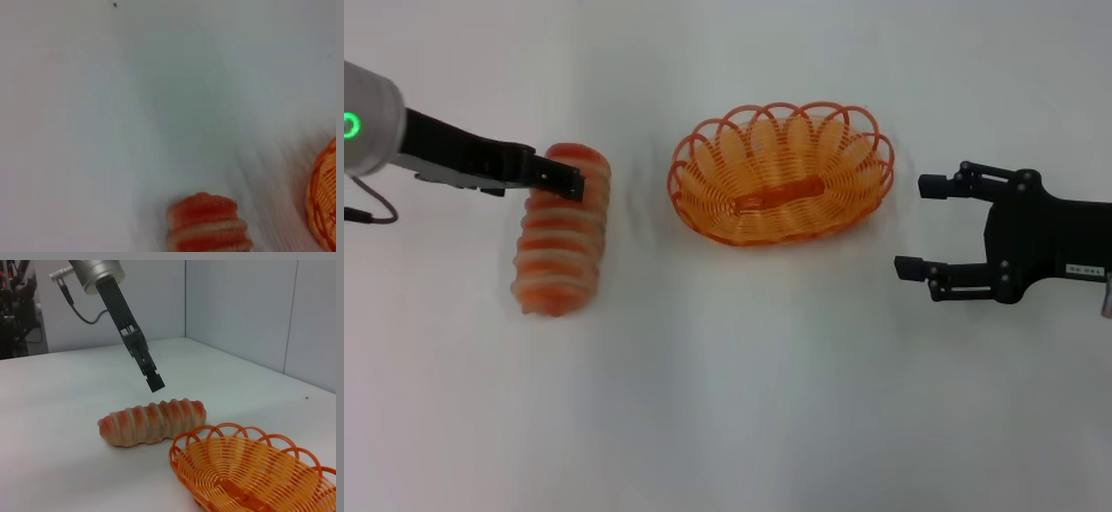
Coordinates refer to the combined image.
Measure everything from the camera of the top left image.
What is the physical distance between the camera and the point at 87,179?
0.24m

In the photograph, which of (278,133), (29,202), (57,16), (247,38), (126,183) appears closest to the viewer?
(29,202)

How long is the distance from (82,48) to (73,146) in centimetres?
9.2

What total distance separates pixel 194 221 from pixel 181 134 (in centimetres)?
8.8

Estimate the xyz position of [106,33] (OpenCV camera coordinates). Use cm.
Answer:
(-5.4, -8.8, 30.0)

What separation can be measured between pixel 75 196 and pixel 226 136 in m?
0.15

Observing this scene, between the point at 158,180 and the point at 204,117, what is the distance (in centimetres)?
8.0

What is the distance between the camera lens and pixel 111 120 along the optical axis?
0.26m

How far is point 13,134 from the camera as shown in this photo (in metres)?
0.23

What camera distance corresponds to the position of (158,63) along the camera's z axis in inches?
12.10

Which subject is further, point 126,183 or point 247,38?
point 247,38

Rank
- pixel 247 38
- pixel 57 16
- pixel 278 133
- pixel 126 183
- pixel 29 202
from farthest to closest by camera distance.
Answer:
pixel 247 38, pixel 278 133, pixel 57 16, pixel 126 183, pixel 29 202

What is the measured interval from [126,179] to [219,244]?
0.08 metres

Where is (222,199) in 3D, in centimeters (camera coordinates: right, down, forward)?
(4.2, 5.2, 23.2)

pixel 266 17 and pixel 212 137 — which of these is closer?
pixel 212 137

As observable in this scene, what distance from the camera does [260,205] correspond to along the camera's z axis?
0.923 ft

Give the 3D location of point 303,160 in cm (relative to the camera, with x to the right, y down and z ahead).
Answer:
(13.9, 3.3, 32.1)

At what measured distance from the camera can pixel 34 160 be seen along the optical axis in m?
0.23

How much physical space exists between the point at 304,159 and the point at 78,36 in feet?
0.81

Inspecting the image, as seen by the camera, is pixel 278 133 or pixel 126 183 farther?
pixel 278 133

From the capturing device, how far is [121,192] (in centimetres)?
24.3

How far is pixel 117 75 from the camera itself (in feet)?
0.94

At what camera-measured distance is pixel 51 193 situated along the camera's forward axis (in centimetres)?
22.4
